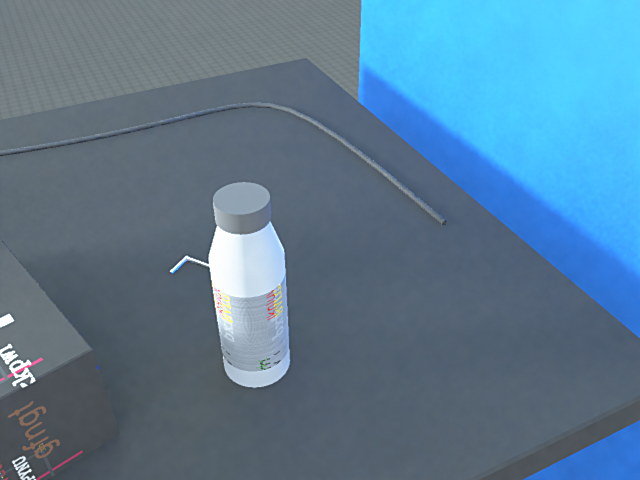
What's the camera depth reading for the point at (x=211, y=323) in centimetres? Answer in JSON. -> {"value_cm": 45.6}
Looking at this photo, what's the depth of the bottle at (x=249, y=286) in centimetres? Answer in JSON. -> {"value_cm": 36.0}
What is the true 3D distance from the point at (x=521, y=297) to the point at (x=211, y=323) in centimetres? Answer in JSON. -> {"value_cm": 22.0}
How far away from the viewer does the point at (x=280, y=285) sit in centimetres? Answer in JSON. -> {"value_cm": 37.4}
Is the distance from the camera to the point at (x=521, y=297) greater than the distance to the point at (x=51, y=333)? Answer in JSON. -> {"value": true}
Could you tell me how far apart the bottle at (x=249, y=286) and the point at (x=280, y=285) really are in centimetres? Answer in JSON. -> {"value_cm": 2.2}
